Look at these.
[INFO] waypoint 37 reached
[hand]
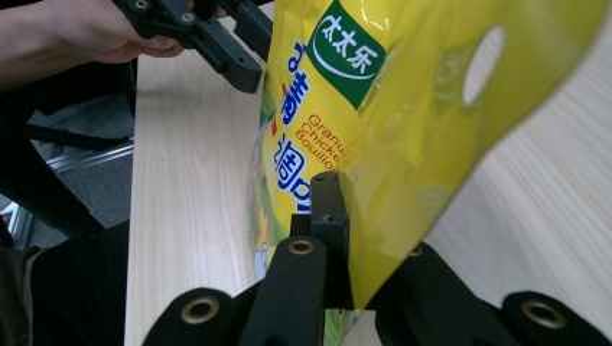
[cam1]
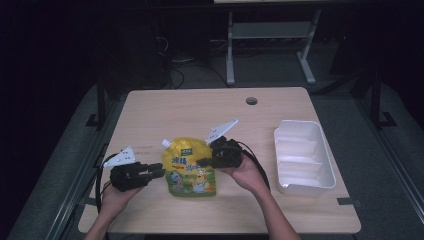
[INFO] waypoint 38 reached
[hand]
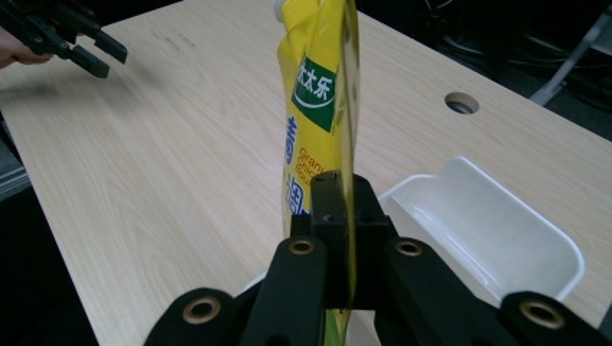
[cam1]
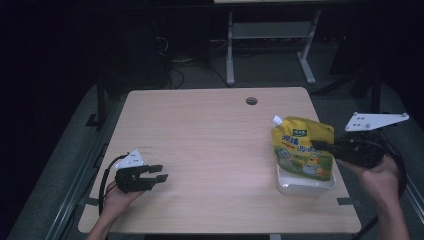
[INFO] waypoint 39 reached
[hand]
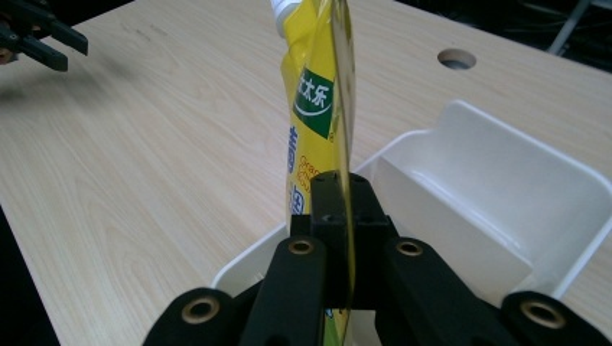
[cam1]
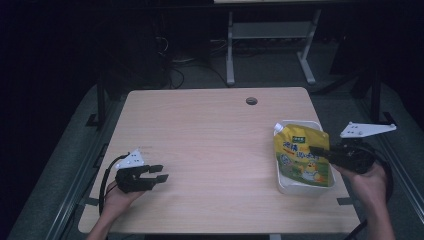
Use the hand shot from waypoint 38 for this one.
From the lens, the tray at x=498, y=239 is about 11 inches away.
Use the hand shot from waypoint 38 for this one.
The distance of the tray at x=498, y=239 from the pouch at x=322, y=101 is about 10 inches.
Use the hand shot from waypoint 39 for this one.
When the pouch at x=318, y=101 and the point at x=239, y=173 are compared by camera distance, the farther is the point at x=239, y=173.
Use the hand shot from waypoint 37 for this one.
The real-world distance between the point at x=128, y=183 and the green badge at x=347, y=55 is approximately 49 inches.
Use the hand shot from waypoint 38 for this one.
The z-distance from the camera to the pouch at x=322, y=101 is 4 inches.
